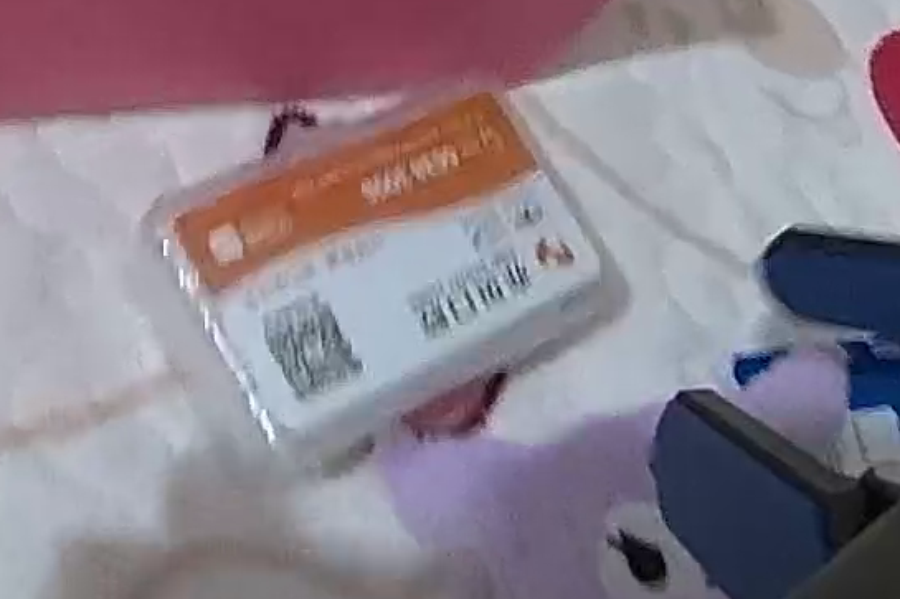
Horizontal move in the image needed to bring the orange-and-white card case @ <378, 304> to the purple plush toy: right.
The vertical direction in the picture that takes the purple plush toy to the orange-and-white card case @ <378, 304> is up.
